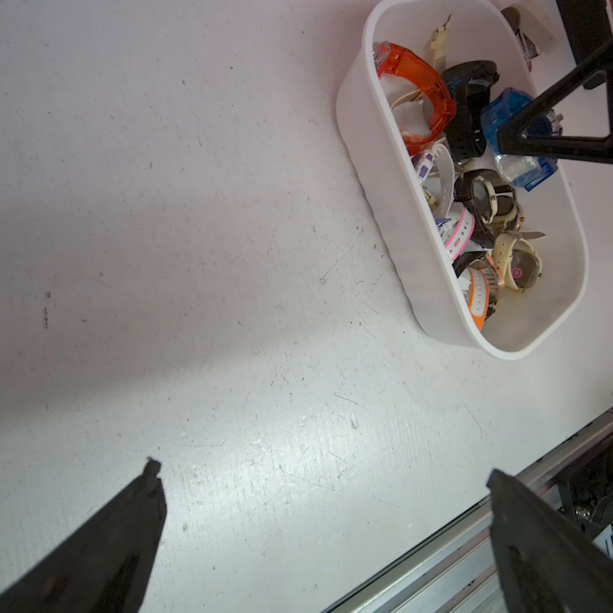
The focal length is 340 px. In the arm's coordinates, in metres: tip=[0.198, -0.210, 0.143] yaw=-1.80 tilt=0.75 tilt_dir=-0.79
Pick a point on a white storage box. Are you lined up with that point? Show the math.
White storage box: at (403, 22)
Spot straight below the gripper: (226, 419)
Offset right in the image ≈ 0.109 m
Offset up in the image ≈ 0.266 m
Image right, in the arm's axes = (cos(yaw), sin(yaw)) = (cos(-1.80), sin(-1.80)) = (-0.227, -0.974)
Image up, in the arm's axes = (-sin(yaw), cos(yaw)) = (0.974, -0.227)
Move = offset right × image right + offset up × image up = 0.109 × (-0.227, -0.974) + 0.266 × (0.974, -0.227) = (0.234, -0.167) m
Target = tip + move = (0.198, -0.210) + (0.234, -0.167) = (0.432, -0.377) m
Distance to move = √(0.234² + (-0.167)²) = 0.287 m
Lined up (within 0.02 m)? 0.287 ≥ 0.02, so no
